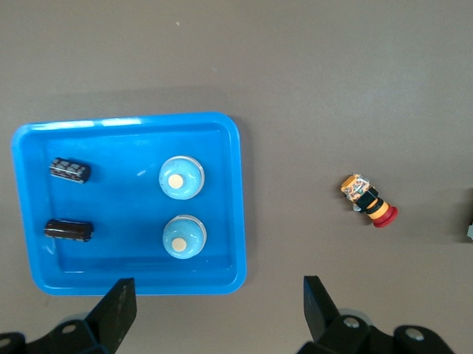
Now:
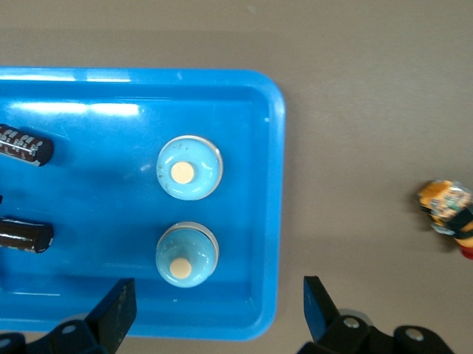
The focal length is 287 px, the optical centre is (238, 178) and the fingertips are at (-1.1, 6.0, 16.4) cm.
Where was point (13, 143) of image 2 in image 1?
[66, 169]
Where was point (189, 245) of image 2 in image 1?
[184, 230]
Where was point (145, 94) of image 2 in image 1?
[150, 130]
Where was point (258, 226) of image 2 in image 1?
[230, 214]
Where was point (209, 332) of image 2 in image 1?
[202, 289]
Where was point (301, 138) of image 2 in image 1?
[255, 152]
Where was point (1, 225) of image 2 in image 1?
[59, 224]
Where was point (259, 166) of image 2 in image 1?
[227, 173]
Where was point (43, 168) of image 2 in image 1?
[85, 184]
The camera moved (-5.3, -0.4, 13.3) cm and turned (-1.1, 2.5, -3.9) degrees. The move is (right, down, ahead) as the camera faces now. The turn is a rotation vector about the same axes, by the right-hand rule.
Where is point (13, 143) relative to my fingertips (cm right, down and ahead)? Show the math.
Match in image 1: (66, 169)
Lens distortion: small
With the camera's turn undone = (66, 169) rotated by (1.1, -2.5, 3.9) degrees = (50, 151)
Disparity in x = 50 - 13 = 37 px
Pixels from centre = 50 - 238 = -188 px
Depth = (focal length × move right - pixels from centre × move ahead) / disparity = (287 × (-5.3) - (-188) × 13.3) / 37 = (-1521.1 - (-2500.4)) / 37 = 979.3 / 37 = 26.5 cm
Right of the camera ≈ -21.0 cm
Down from the camera ≈ -3.3 cm
From the fingertips = (right, down, depth) - fingertips = (-21.0, -3.3, 26.5) - (-1.1, 6.0, 16.4) = (-19.9, -9.3, 10.1) cm
Between the fingers? no
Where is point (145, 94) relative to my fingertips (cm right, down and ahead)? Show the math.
Match in image 1: (150, 130)
Lens distortion: small, but the shift is too small to rely on once the turn is undone
Depth by eye ≈ 27.4 cm
Right of the camera = (x - centre x) × depth / focal length = (145 - 238) × 27.4 / 287 = -8.9 cm
Down from the camera = (y - centre y) × depth / focal length = (94 - 178) × 27.4 / 287 = -8.0 cm
From the fingertips = (right, down, depth) - fingertips = (-8.9, -8.0, 27.4) - (-1.1, 6.0, 16.4) = (-7.8, -14.0, 11.0) cm
Between the fingers? no
